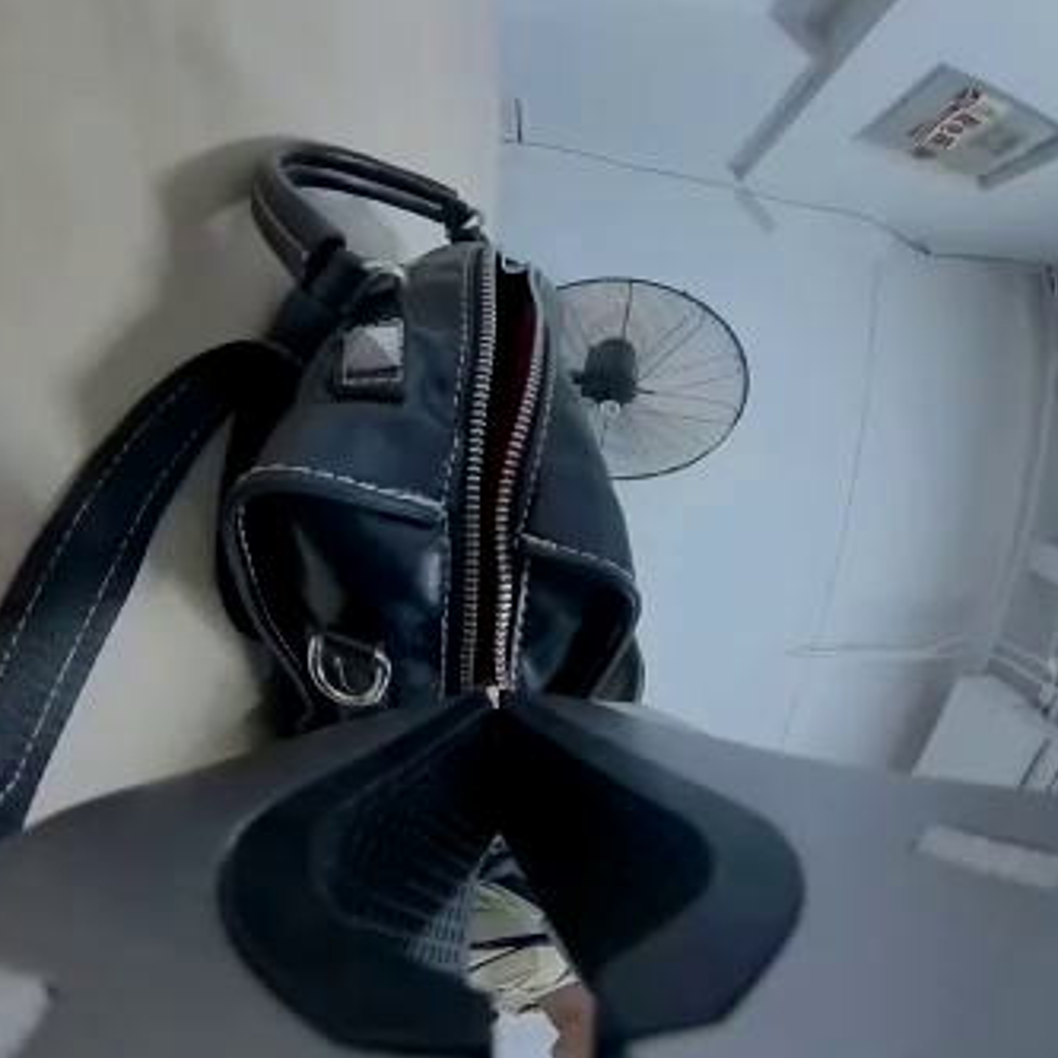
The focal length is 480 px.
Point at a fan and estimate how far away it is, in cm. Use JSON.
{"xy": [659, 370], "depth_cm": 129.9}
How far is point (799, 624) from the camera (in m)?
1.660
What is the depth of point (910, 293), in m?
1.422
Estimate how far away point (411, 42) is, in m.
0.261
